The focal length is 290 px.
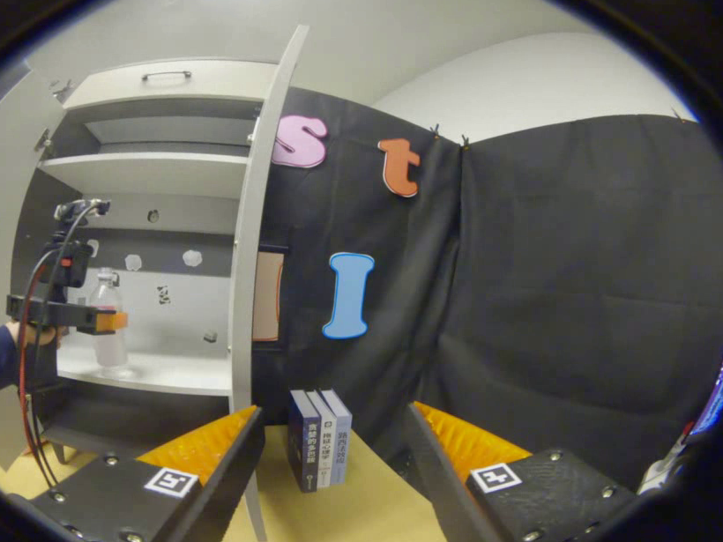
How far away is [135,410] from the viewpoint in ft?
1.536

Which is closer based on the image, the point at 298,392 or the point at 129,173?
the point at 129,173

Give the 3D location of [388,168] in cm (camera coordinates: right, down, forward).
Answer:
(9.9, -40.3, 92.0)

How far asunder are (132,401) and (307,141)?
40.06 inches

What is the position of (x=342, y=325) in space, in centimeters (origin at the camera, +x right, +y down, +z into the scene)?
(-5.8, 19.3, 86.3)

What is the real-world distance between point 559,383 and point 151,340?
1.107 metres

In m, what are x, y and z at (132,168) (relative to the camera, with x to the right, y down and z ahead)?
(-0.426, -0.239, 0.375)

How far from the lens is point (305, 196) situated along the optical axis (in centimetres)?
81.3

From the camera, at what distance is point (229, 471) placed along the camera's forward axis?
0.073 m

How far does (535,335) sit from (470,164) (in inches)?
29.57

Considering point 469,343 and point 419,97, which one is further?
point 419,97

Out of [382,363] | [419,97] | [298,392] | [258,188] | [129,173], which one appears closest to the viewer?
[258,188]

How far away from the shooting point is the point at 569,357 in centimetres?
59.0

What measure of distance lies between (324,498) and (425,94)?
2159 millimetres

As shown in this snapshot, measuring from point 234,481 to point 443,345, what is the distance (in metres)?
0.978

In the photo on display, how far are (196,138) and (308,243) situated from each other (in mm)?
479

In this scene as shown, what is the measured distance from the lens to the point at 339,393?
0.868 metres

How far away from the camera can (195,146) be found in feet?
1.994

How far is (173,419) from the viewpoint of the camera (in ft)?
1.689

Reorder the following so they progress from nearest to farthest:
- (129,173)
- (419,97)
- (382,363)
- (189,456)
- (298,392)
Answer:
(189,456)
(129,173)
(298,392)
(382,363)
(419,97)

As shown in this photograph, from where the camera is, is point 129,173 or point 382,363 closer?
point 129,173

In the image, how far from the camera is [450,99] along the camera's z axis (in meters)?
1.221

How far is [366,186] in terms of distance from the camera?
0.891m
